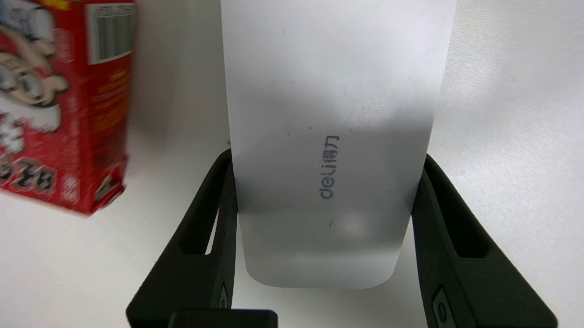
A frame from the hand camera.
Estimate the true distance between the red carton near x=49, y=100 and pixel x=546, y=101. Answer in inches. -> 7.8 inches
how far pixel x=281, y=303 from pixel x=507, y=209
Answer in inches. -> 5.6 inches
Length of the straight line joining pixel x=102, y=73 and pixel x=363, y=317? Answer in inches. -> 7.8 inches
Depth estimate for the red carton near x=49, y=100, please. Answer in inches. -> 4.3 inches
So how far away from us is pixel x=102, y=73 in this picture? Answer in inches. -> 4.5 inches
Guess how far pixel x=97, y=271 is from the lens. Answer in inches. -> 7.8 inches
